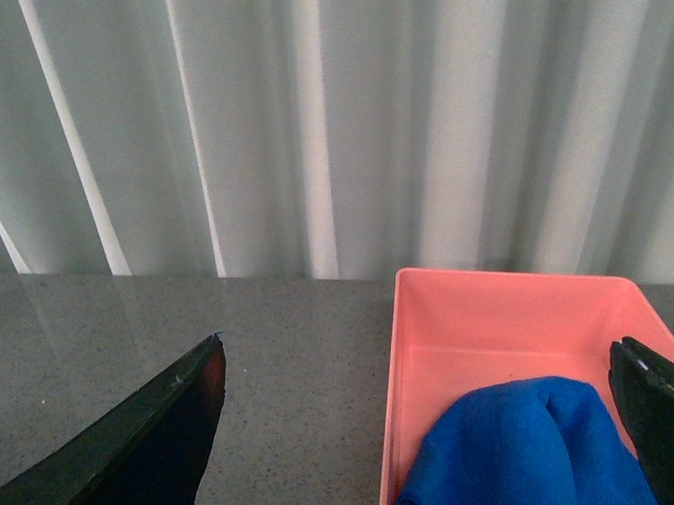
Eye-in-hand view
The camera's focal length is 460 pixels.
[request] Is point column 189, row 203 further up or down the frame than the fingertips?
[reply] up
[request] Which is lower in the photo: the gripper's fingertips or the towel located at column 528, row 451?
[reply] the towel located at column 528, row 451
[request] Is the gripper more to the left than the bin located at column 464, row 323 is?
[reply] yes
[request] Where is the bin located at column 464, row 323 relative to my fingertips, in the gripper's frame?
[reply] right: 3.6 inches, down: 10.1 inches, forward: 12.6 inches
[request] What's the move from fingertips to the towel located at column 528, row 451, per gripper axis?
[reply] right: 4.0 inches, down: 8.6 inches, forward: 5.2 inches
